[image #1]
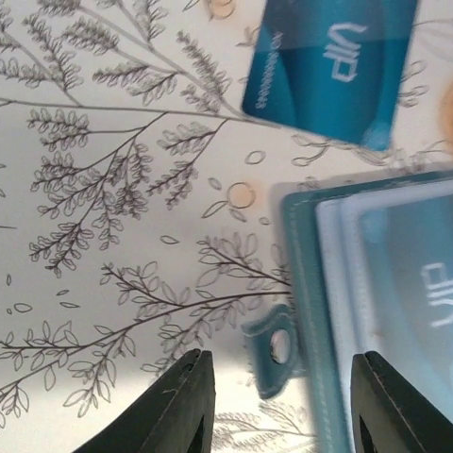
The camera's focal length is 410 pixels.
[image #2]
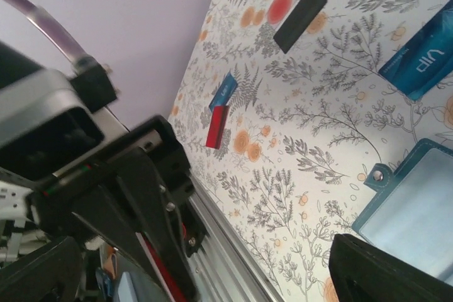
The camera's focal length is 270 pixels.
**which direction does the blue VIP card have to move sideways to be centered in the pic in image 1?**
Left.

